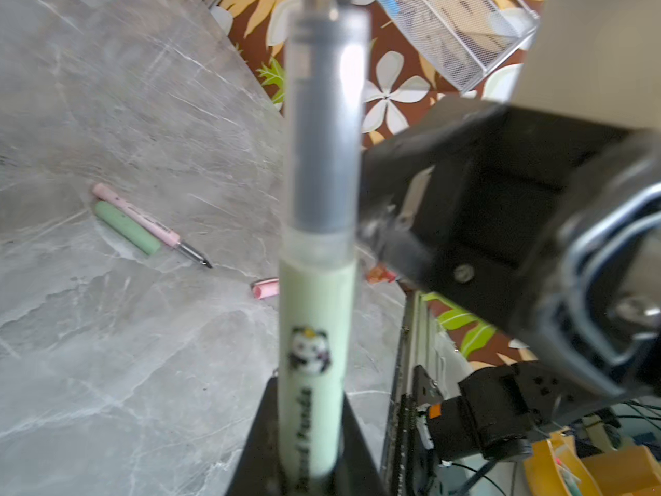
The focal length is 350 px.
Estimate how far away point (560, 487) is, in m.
0.620
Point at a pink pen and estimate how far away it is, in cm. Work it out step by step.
Position in the image: (170, 238)
Endpoints: (93, 186), (211, 266)
Span in pixels = √((211 - 93)² + (266 - 186)²) = 143 px
True span ≈ 12.3 cm
Depth = focal length × true span / span in pixels = 350 × 12.3 / 143 = 30.1 cm
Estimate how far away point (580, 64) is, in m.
0.115
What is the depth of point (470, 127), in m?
0.108
